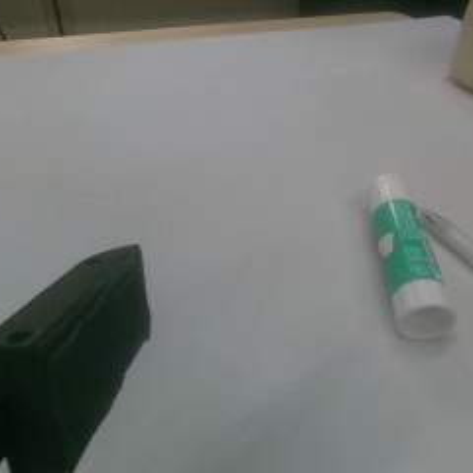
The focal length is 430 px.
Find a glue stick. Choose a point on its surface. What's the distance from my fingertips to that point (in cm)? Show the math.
Where the fingertips would meet: pixel (328, 265), depth ≈ 11.4 cm
Glue stick: pixel (422, 314), depth ≈ 17.9 cm
Ahead = object depth - fingertip depth = 17.9 - 11.4 = 6.5 cm
Right of the fingertips ≈ 4.5 cm
Down from the fingertips ≈ 2.5 cm
Straight-line distance = √(ahead² + right² + down²) = √(6.5² + 4.5² + 2.5²) = 8.3 cm
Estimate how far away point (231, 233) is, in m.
0.23
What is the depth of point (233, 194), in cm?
25.4
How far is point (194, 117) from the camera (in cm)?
31.6
